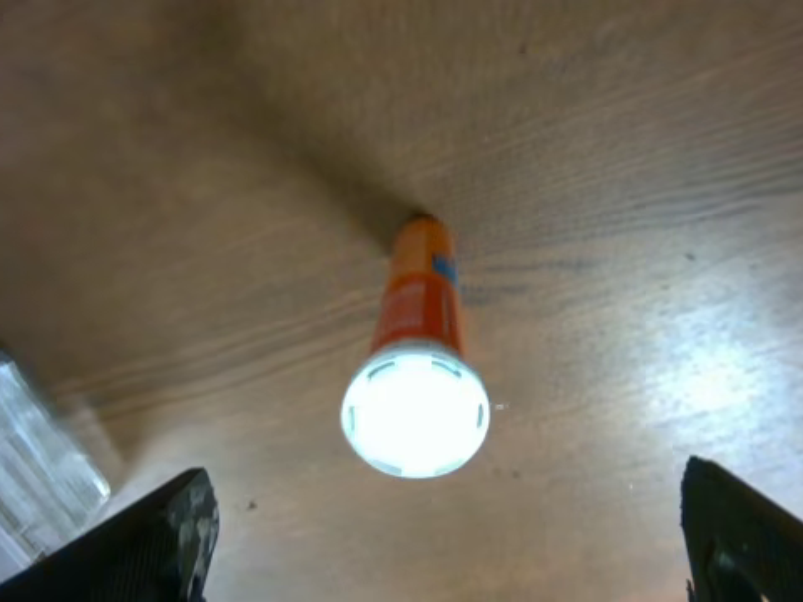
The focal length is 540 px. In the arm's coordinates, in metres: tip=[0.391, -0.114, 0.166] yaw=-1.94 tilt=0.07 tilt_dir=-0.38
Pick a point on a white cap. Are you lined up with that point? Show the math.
White cap: pixel (415, 402)
Where the gripper would land: (426, 404)
Error right in the image ≈ -0.002 m
Error up in the image ≈ 0.000 m
Image right, in the arm's axes = (cos(yaw), sin(yaw)) = (cos(-1.94), sin(-1.94)) = (-0.361, -0.933)
Image up, in the arm's axes = (-sin(yaw), cos(yaw)) = (0.933, -0.361)
Move = error right · image right + error up · image up = -0.002 · (-0.361, -0.933) + 0.000 · (0.933, -0.361) = (0.001, 0.002) m
Goal = tip + move = (0.391, -0.114) + (0.001, 0.002) = (0.392, -0.112) m
Length of the move = √(0.001² + 0.002²) = 0.002 m
Lined up (within 0.02 m)? 0.002 < 0.02, so yes
